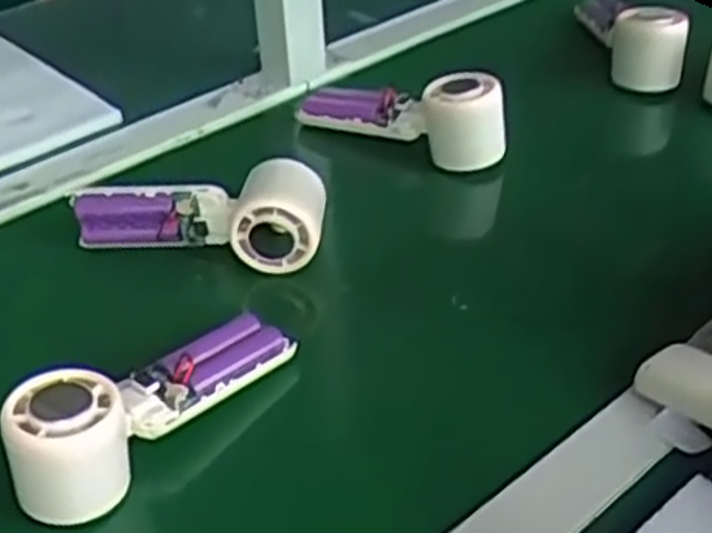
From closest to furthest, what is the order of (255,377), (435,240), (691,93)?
1. (255,377)
2. (435,240)
3. (691,93)

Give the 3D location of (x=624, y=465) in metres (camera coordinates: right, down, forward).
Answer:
(0.134, 0.100, 0.503)

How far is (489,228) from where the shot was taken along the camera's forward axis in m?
0.76

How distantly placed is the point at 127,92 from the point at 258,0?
0.865 feet

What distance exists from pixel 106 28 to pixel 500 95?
1.432ft

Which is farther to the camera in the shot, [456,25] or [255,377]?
[456,25]

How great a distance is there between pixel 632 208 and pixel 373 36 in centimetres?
28.4

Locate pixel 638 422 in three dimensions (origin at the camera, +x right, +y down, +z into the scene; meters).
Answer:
(0.146, 0.080, 0.519)

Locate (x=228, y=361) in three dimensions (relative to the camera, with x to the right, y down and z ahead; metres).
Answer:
(-0.069, 0.052, 0.548)

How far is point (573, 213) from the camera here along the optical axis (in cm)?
81.0

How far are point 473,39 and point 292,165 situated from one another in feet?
1.39

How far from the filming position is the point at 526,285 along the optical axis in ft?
2.75

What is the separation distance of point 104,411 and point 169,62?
0.56 metres

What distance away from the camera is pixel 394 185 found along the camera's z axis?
0.74 meters

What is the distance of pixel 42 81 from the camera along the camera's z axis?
832mm

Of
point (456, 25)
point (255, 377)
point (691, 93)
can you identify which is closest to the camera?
point (255, 377)

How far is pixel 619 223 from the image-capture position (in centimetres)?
84.9

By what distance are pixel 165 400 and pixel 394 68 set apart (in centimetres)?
51.7

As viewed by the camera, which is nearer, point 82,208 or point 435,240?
point 82,208

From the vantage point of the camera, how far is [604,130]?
0.81 m

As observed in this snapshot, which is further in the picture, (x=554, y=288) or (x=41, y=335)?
(x=554, y=288)

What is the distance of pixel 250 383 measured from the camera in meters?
0.55

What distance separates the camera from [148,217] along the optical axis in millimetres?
643
